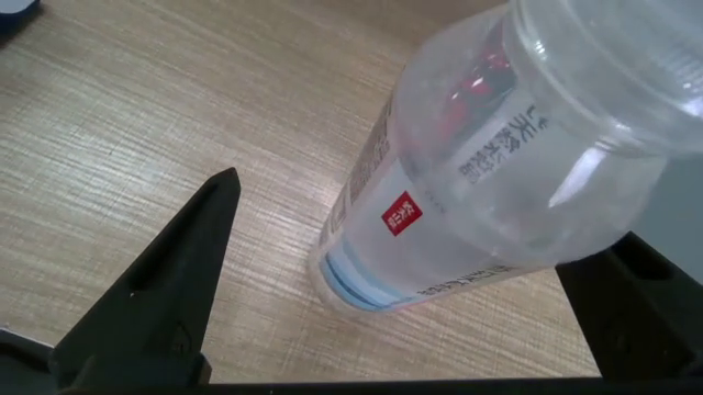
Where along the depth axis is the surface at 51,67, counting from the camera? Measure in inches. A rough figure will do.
8 inches
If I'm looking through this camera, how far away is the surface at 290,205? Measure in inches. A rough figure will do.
9 inches
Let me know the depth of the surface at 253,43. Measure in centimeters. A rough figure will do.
25 centimeters
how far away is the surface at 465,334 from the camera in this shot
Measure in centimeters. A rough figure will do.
21 centimeters
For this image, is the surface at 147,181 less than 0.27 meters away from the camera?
yes
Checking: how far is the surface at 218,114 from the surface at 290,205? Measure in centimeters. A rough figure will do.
8 centimeters
